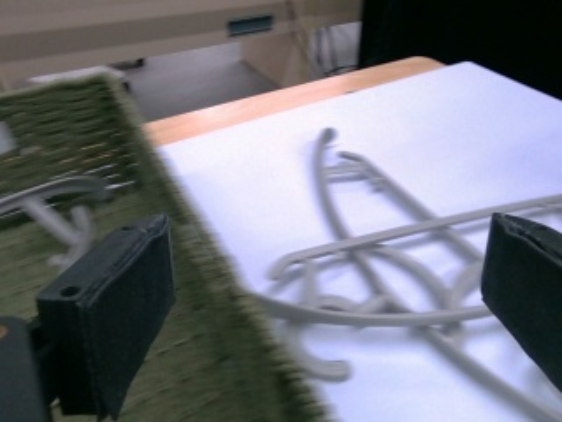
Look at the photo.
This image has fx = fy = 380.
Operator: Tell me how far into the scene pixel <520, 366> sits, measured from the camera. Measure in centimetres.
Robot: 26.0 cm
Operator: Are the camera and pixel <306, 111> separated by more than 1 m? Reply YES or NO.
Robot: NO
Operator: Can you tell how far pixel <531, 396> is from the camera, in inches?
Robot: 9.4 in
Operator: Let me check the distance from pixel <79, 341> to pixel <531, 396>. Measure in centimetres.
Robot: 27.9 cm
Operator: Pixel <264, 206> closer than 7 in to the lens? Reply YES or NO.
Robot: NO
